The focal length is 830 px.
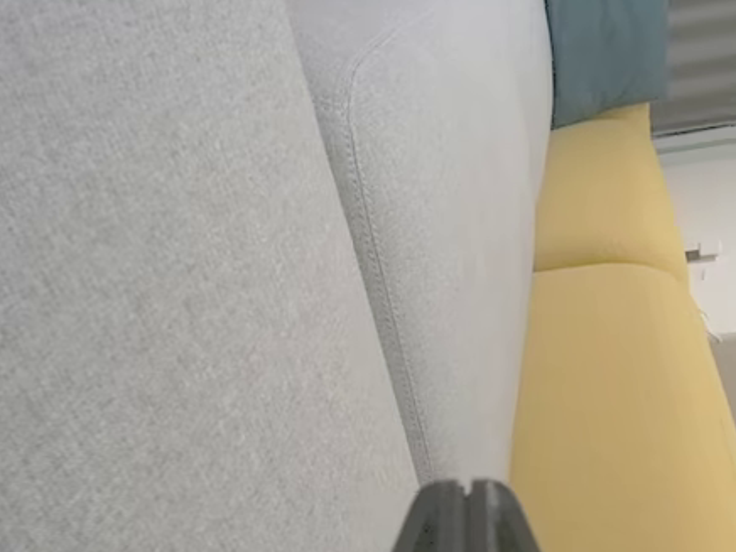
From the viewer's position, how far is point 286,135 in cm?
37.5

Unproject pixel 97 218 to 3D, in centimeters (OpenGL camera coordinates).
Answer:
(-6.8, 1.3, -22.3)

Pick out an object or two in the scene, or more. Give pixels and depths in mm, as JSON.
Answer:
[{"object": "yellow cushion", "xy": [645, 551], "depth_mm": 894}]

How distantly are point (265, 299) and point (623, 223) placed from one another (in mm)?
1684

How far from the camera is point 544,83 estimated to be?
7.156 feet

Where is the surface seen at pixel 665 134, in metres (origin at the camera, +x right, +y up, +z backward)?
(1.319, 0.627, -3.698)

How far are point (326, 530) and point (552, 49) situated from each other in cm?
255.8

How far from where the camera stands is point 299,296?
34.5 centimetres

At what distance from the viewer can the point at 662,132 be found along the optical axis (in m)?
3.71

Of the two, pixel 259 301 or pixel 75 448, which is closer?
pixel 75 448

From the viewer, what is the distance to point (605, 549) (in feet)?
2.99

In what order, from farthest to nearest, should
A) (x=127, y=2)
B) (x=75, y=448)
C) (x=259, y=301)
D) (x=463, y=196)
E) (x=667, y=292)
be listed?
(x=667, y=292) > (x=463, y=196) > (x=259, y=301) > (x=127, y=2) > (x=75, y=448)

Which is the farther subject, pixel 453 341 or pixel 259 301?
pixel 453 341

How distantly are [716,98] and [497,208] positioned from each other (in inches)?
116.89

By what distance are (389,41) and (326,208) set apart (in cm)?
38.0

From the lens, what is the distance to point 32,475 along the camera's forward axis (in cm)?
18.5

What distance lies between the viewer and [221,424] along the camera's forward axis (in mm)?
260

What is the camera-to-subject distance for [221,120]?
306 millimetres
